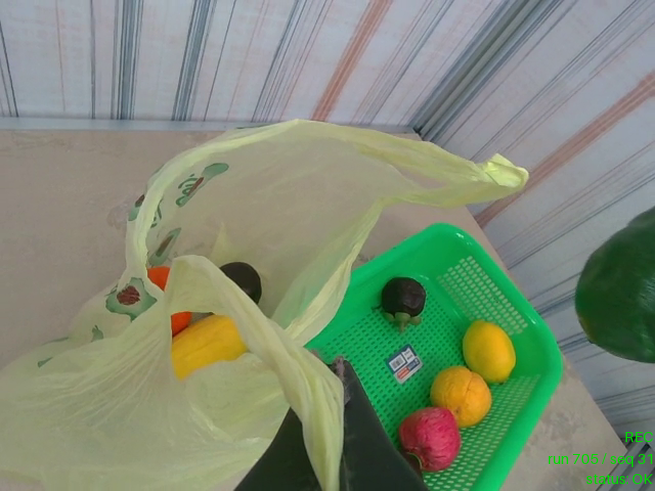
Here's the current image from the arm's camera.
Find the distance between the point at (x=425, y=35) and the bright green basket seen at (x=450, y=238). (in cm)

38.2 centimetres

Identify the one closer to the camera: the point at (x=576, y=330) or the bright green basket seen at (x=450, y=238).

The bright green basket seen at (x=450, y=238)

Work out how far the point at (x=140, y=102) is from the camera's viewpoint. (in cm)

57.6 centimetres

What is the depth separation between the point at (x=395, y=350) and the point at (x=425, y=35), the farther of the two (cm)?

16.1 centimetres

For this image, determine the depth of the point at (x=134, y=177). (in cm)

51.8 centimetres

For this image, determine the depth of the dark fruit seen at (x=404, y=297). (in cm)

54.8 centimetres

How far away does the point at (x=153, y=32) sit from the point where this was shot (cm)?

50.0 centimetres

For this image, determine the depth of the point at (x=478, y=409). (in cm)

47.5 centimetres

